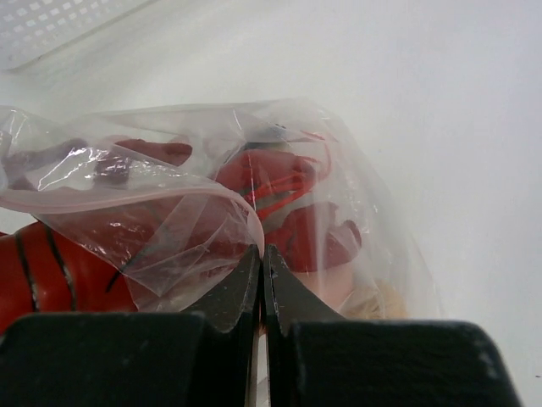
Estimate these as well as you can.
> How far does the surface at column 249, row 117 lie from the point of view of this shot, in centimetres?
Approximately 29.9 cm
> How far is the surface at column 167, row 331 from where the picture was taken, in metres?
Approximately 0.033 m
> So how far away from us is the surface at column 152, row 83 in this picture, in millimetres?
Approximately 307 mm
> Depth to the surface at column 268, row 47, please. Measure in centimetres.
Approximately 32.6 cm
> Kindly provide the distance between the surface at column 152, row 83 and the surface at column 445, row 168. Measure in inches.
Approximately 11.0 in
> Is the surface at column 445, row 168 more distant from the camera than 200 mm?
Yes
